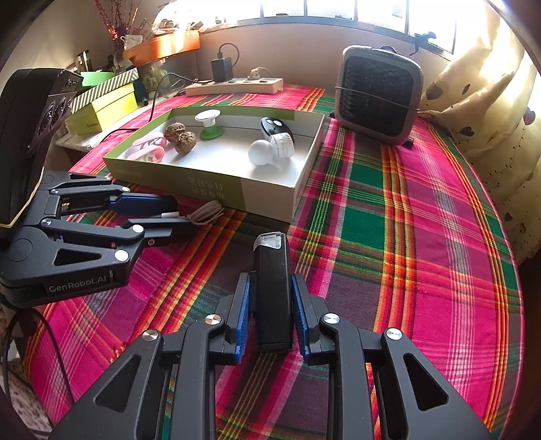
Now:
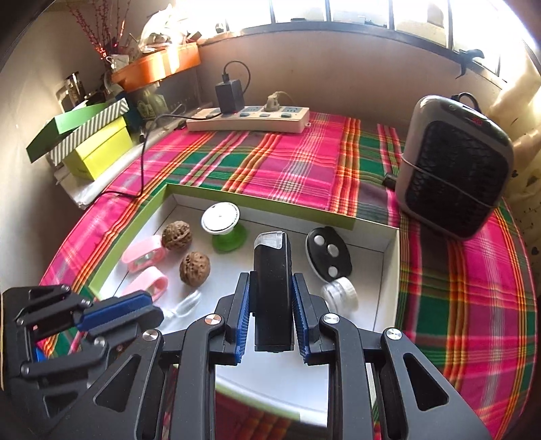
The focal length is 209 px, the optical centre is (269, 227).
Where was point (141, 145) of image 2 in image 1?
[145, 106]
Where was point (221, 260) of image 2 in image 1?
[204, 144]
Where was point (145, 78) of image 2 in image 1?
[154, 54]
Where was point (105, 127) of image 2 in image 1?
[118, 88]
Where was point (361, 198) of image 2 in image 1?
hidden
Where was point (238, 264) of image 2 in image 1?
[216, 144]
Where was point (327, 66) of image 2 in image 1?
[302, 50]
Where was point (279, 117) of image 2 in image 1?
[258, 82]
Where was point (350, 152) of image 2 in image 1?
[309, 102]
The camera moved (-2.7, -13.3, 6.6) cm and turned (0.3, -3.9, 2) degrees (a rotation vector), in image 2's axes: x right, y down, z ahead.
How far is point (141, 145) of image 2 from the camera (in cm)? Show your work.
In image 1: (145, 106)
Lens distortion: too large to triangulate
Depth by eye ≈ 41.6 cm
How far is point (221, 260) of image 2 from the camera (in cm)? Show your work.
In image 1: (204, 144)
Lens distortion: too large to triangulate
Depth by eye ≈ 18.3 cm
